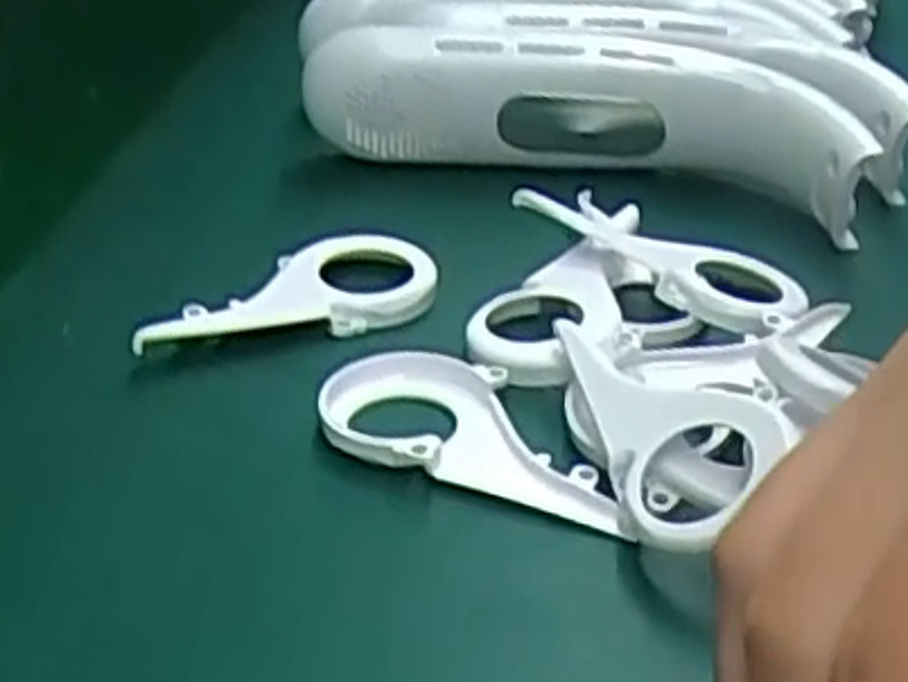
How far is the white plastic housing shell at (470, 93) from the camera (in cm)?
49.0
